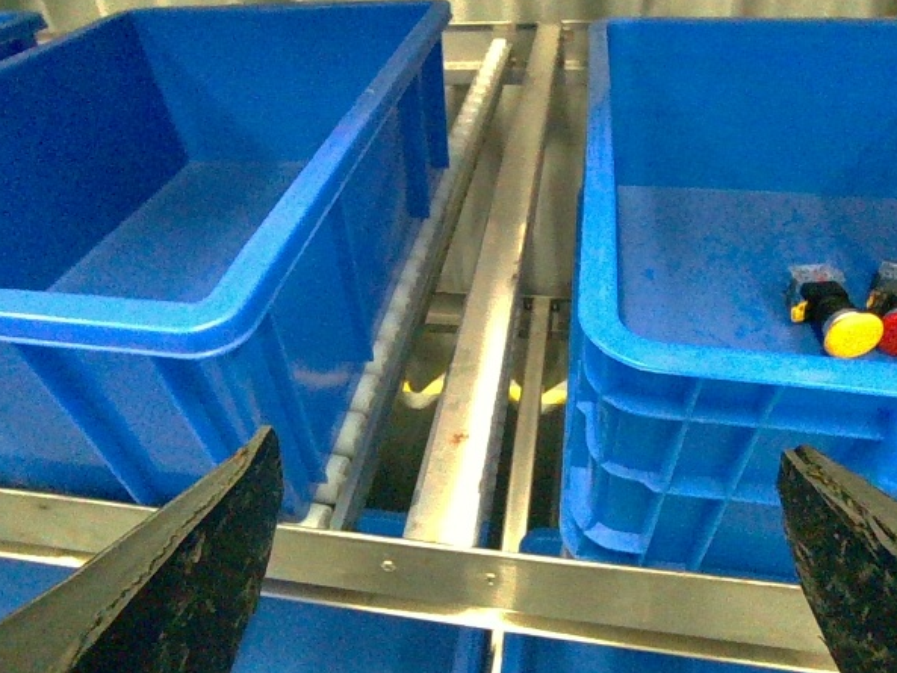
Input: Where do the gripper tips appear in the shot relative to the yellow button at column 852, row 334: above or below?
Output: The gripper tips appear below the yellow button at column 852, row 334 in the shot.
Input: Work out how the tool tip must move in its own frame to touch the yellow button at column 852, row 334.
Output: It's 25.6 cm to the right, 14.7 cm down and 28.9 cm forward.
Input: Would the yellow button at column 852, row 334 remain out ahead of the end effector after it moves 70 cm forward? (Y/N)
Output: N
